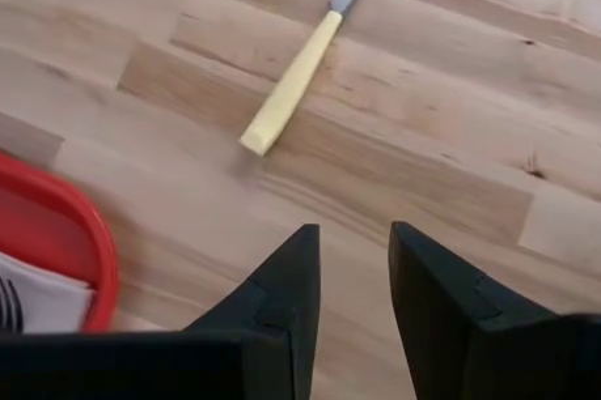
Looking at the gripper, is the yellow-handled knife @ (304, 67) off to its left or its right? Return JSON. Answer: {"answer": "left"}
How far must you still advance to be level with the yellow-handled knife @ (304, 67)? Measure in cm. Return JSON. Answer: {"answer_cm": 19.1}
